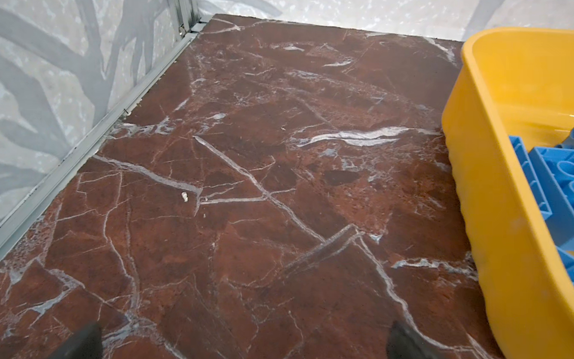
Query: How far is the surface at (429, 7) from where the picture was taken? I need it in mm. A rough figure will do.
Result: 382
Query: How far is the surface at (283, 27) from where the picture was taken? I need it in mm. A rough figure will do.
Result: 382
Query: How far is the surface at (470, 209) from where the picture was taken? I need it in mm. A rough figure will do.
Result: 198
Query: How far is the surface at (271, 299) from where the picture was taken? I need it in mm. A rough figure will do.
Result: 174
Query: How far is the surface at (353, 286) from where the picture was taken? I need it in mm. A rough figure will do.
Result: 184
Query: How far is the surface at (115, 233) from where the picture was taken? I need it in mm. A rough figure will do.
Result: 190
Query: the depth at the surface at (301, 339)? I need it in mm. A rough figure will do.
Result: 164
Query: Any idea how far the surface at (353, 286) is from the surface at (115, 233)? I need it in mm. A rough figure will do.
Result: 163
